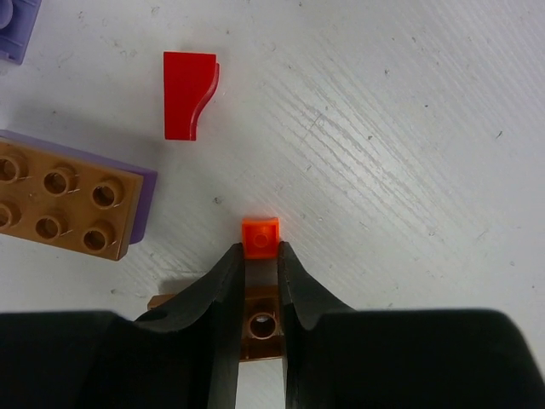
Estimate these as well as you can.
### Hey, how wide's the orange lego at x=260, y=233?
1.5cm

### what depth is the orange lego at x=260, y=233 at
14.3cm

